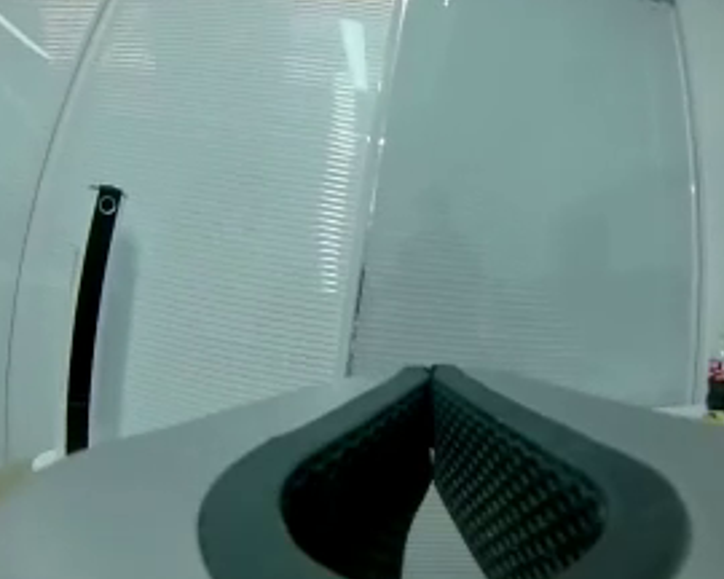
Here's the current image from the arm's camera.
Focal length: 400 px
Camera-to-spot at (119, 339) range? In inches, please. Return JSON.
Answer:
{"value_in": 49.7}
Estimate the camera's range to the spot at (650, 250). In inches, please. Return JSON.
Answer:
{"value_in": 44.7}
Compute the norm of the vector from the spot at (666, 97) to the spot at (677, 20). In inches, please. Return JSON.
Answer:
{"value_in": 15.8}
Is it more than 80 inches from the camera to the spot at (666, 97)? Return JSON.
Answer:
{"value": false}
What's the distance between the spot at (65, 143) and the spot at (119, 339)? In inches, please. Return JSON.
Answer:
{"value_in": 27.8}
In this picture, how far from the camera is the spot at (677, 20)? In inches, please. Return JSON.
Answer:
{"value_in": 42.1}
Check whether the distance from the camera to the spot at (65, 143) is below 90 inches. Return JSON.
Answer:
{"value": true}
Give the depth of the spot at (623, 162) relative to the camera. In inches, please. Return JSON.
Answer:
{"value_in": 44.4}
